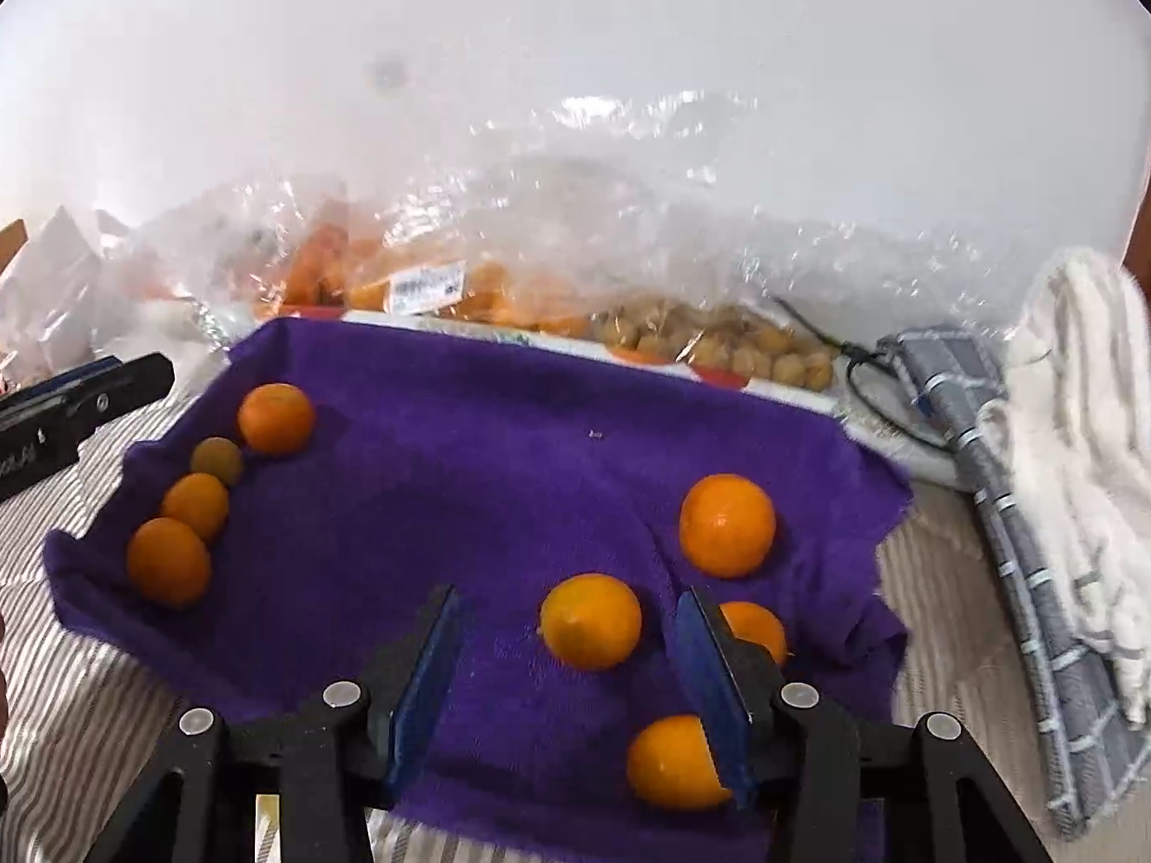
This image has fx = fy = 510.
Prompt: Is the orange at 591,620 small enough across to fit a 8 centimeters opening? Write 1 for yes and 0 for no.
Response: 1

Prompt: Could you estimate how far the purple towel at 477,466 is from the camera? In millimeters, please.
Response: Approximately 241 millimeters.

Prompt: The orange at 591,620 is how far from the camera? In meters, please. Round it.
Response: Depth: 0.16 meters.

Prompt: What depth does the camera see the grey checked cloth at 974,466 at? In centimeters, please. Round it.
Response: Roughly 21 centimeters.

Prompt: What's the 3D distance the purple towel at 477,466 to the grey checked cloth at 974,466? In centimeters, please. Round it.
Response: Just about 26 centimeters.

